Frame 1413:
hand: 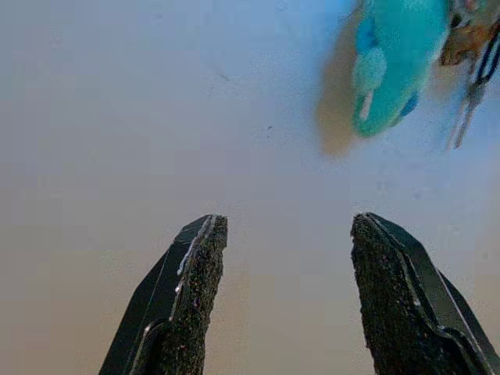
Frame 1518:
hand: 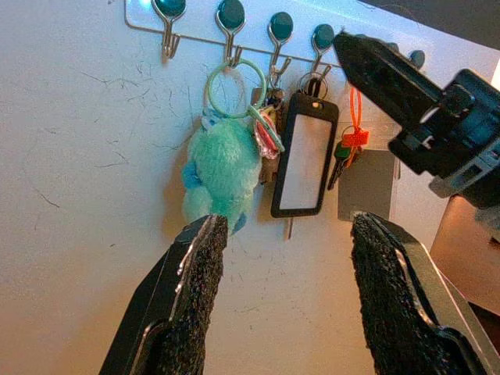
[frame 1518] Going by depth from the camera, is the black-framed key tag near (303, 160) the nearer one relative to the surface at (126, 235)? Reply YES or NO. NO.
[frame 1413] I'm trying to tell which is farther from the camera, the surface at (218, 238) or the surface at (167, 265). The surface at (218, 238).
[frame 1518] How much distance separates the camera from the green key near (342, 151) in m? Approximately 0.234 meters.
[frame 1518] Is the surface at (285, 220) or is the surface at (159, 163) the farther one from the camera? The surface at (285, 220).
